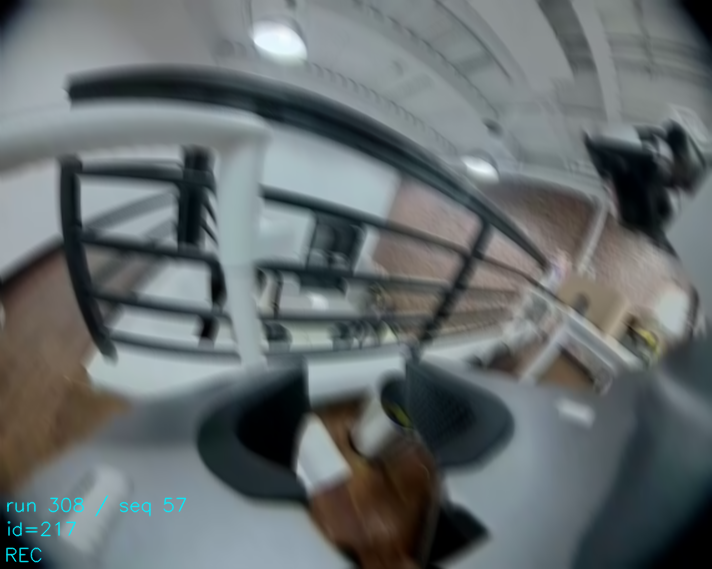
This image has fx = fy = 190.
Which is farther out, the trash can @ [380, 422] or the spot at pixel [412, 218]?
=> The spot at pixel [412, 218]
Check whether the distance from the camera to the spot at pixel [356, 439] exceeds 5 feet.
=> No
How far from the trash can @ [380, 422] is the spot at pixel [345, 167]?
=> About 20.1 feet
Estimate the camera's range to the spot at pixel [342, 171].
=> About 17.0 feet
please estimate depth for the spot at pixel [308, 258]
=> About 21.6 feet
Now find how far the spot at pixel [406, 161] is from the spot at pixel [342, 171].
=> About 18.7 feet
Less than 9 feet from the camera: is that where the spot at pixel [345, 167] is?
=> No
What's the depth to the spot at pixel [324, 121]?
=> About 1.1 feet
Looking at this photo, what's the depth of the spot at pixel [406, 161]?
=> About 1.4 feet
